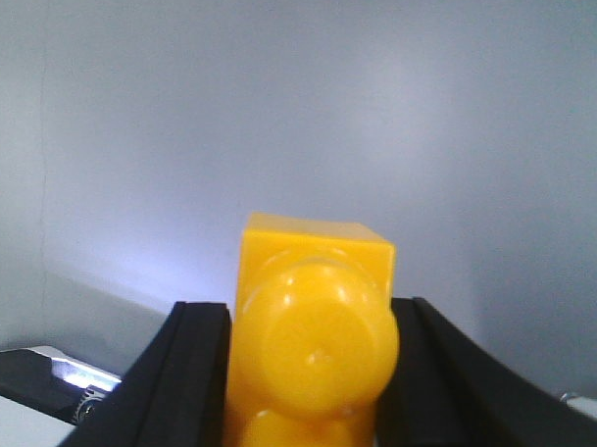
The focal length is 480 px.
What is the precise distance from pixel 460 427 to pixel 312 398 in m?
0.029

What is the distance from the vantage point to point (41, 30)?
1.151 metres

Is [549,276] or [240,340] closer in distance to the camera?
[240,340]

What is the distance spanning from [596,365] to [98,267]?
118.7 cm

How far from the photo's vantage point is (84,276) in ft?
3.956

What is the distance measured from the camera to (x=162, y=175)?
1149 mm

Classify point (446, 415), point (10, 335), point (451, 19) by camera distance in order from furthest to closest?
1. point (10, 335)
2. point (451, 19)
3. point (446, 415)

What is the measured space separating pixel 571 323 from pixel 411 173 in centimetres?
49.5

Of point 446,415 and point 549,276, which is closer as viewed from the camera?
point 446,415

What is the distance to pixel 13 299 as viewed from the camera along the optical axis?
1.233 m

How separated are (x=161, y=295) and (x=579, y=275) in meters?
0.968

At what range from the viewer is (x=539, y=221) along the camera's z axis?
1.104m

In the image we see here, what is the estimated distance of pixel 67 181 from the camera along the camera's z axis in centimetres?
118.4

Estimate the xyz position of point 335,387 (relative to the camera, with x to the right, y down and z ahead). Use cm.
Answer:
(0.8, 3.3, 10.0)

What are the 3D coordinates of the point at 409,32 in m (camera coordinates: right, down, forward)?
(0.252, -0.435, 1.095)

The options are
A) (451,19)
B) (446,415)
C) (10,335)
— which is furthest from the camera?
(10,335)

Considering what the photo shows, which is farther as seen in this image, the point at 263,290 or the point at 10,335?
the point at 10,335

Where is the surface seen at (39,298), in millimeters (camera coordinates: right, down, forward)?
(-646, 187, 1231)

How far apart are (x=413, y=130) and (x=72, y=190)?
0.826 meters

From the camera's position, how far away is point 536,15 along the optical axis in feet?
3.508

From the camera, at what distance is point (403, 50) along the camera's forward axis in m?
1.099

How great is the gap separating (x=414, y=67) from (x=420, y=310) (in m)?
1.077

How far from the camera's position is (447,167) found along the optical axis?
3.638ft
